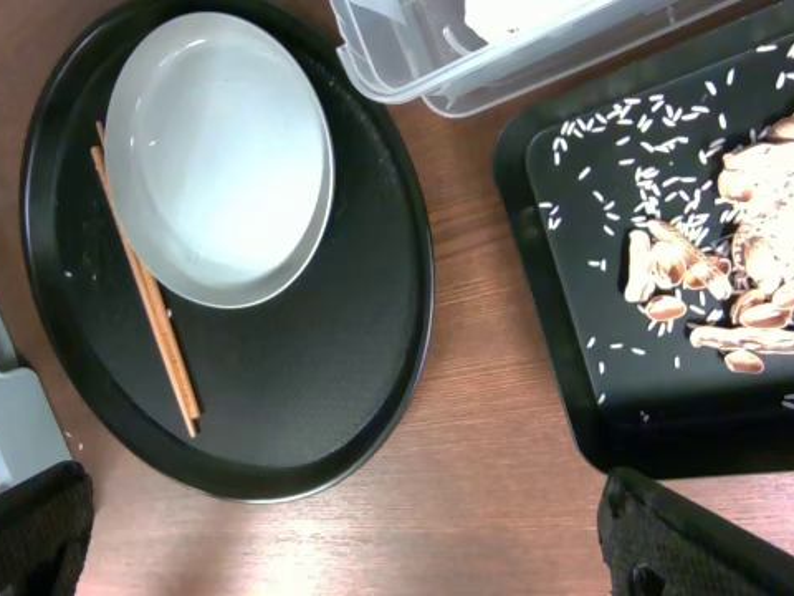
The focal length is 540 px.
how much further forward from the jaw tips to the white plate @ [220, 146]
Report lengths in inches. Around 11.9in to go.
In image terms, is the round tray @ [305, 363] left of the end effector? yes
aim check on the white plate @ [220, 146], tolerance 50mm no
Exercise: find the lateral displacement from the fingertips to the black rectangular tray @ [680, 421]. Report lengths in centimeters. Maybe 17.5cm to the right.
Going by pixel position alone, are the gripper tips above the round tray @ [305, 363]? No.
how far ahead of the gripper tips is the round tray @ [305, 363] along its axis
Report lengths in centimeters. It's 25.1cm.
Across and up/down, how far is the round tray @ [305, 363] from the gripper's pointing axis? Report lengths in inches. It's 1.1in to the left and 5.0in down.
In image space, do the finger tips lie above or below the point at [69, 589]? In the photo, the finger tips are above the point at [69, 589].
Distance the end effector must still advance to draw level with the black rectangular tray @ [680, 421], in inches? 6.1in in the pointing direction.
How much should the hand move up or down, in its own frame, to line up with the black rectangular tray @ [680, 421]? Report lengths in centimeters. Move the gripper 10.3cm down.
